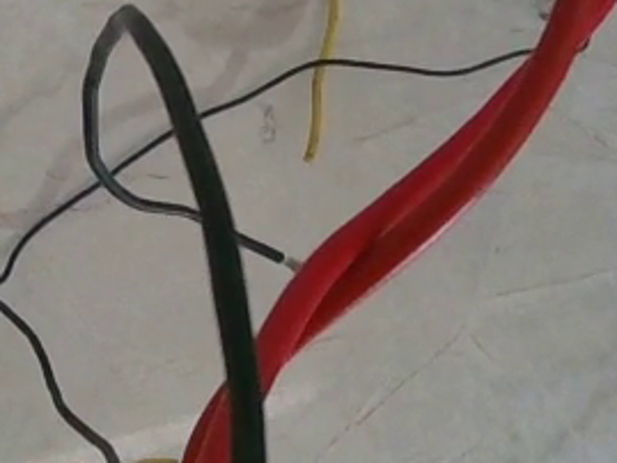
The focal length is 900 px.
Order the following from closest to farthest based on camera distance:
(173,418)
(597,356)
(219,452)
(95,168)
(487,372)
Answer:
(219,452) < (95,168) < (173,418) < (487,372) < (597,356)

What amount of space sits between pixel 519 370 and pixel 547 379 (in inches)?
0.58

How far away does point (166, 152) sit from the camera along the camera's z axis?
0.258 metres

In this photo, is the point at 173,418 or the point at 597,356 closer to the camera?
the point at 173,418

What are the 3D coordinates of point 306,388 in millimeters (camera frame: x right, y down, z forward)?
(-2, 50, 293)

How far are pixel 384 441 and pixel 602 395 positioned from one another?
0.105m

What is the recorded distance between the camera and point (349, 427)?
0.304m

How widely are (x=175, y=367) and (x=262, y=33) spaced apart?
0.341ft

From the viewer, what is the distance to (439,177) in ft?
0.256

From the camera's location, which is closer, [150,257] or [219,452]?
[219,452]

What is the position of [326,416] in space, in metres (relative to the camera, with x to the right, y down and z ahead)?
(0.005, 0.059, 0.298)

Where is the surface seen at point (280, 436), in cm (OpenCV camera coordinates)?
(-0.9, 6.4, 29.0)

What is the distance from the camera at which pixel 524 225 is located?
1.110ft

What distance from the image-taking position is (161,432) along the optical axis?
26.6cm

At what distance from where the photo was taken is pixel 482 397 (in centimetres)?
33.5

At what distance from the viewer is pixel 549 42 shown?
0.260 feet

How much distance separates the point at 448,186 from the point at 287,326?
0.018 m

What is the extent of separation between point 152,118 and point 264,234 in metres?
0.052

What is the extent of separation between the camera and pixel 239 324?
6.7 cm

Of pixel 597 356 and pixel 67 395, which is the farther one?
pixel 597 356

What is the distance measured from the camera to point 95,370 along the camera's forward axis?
0.253 m

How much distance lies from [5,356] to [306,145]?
111 millimetres

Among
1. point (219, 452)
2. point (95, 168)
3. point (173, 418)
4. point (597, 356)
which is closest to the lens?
point (219, 452)
